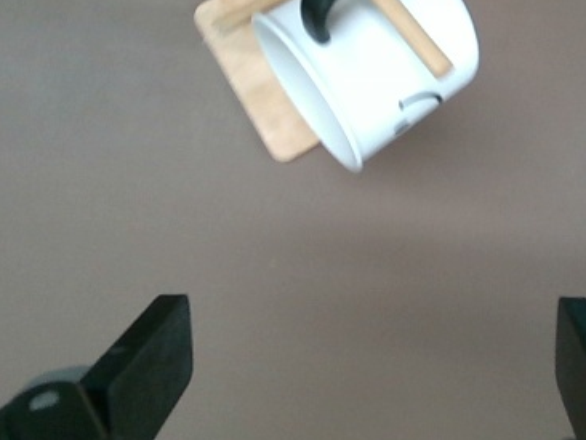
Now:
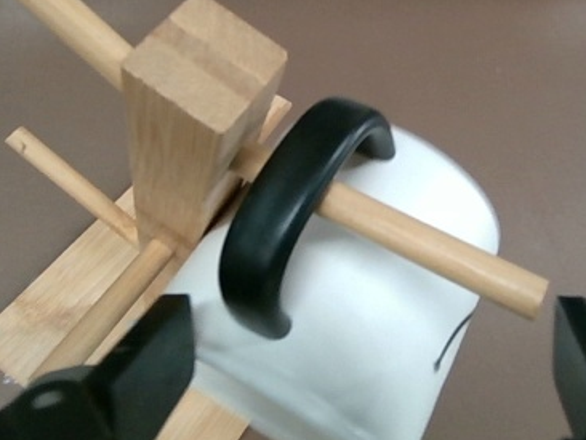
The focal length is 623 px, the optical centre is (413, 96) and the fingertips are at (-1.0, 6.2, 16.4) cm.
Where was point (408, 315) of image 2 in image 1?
[397, 66]
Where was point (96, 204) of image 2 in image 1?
out of view
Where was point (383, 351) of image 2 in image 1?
[377, 78]
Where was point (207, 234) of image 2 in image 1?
out of view
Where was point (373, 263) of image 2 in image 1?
[387, 30]
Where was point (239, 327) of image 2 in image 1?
[303, 28]
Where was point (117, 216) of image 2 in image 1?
out of view
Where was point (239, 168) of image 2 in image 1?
out of view
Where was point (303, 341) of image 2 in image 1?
[333, 53]
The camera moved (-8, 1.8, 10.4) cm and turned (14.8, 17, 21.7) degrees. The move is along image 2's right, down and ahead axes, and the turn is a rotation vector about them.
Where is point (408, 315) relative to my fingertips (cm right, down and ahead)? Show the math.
In image 1: (397, 66)
Lens distortion: small
Without the rotation = (397, 66) rotated by (-14.8, -17, -21.7) degrees = (227, 275)
Parallax in x = 227 - 408 = -181 px
Pixels from centre = 227 - 413 = -186 px
Depth = (focal length × move right - pixels from centre × move ahead) / parallax = (623 × (-8) - (-186) × 10.4) / (-181) = (-4984 - (-1934.4)) / (-181) = -3049.6 / (-181) = 16.8 cm
Right of the camera = (x - centre x) × depth / focal length = (408 - 413) × 16.8 / 623 = -0.1 cm
Down from the camera = (y - centre y) × depth / focal length = (315 - 96) × 16.8 / 623 = 5.9 cm
From the fingertips = (right, down, depth) - fingertips = (-0.1, 5.9, 16.8) - (-1.0, 6.2, 16.4) = (0.9, -0.3, 0.4) cm
If I closed now, would that point be between the fingertips? yes
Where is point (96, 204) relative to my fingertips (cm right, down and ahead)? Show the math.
In image 1: out of view, so can't triangulate
Depth by eye ≈ 28.7 cm
Right of the camera = (x - centre x) × depth / focal length = (96 - 413) × 28.7 / 623 = -14.6 cm
Down from the camera = (y - centre y) × depth / focal length = (204 - 96) × 28.7 / 623 = 5.0 cm
From the fingertips = (right, down, depth) - fingertips = (-14.6, 5.0, 28.7) - (-1.0, 6.2, 16.4) = (-13.6, -1.2, 12.3) cm
If I closed now, would that point be between the fingertips? no
